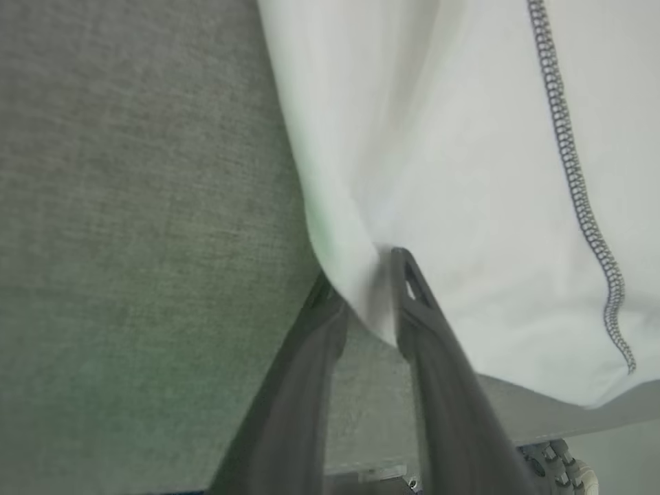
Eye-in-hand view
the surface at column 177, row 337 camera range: 9.6 cm
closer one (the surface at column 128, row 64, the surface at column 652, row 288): the surface at column 128, row 64
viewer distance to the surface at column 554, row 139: 11.7 cm
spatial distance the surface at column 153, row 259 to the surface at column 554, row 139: 13.9 cm
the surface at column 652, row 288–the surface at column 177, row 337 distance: 23.6 cm
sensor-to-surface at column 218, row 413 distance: 10.3 cm
